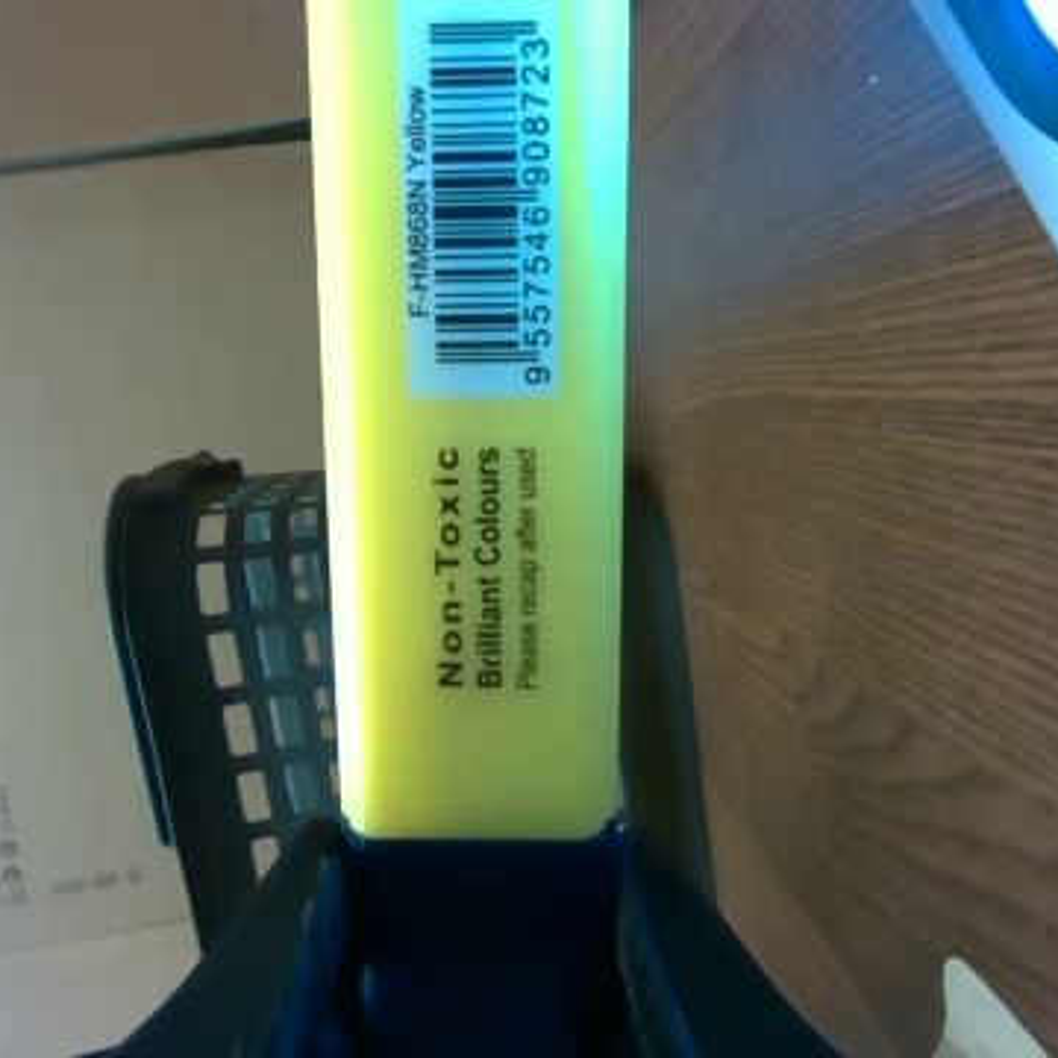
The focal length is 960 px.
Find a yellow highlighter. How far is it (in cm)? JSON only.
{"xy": [468, 89], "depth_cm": 7.2}
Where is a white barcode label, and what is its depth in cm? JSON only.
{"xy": [456, 207], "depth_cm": 7.4}
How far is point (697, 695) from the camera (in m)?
0.503
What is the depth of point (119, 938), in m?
0.824
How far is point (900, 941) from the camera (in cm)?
29.3
